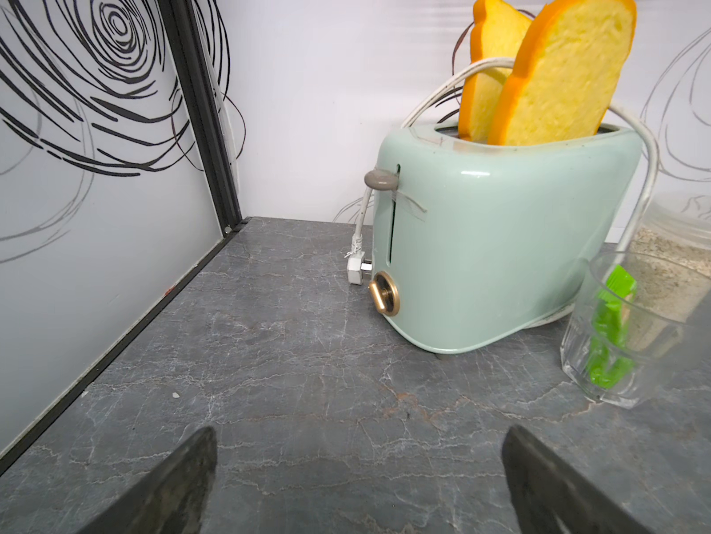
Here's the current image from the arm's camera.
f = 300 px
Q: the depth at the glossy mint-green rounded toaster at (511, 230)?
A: ~20.3 cm
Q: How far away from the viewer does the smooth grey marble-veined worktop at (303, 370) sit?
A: ~26.2 cm
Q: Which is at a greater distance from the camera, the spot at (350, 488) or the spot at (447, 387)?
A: the spot at (447, 387)
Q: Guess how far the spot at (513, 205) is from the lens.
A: ~19.4 cm
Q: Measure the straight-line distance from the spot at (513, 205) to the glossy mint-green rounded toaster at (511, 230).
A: ~1.7 cm
